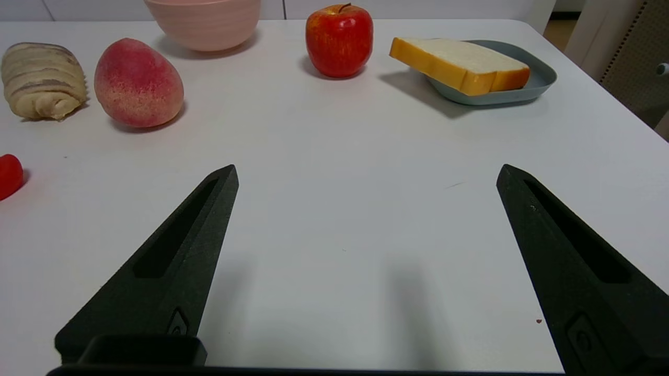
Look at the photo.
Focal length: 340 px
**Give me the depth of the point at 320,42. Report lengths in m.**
It's roughly 0.371 metres from the lens.

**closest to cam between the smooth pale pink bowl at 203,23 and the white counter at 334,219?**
Going with the white counter.

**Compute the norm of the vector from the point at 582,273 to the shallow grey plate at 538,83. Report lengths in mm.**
They're about 355 millimetres apart.

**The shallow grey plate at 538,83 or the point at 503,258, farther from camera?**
The shallow grey plate at 538,83, it's more distant.

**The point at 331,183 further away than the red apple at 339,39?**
no

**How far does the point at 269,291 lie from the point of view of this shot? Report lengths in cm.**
Roughly 20.3 centimetres from the viewpoint.

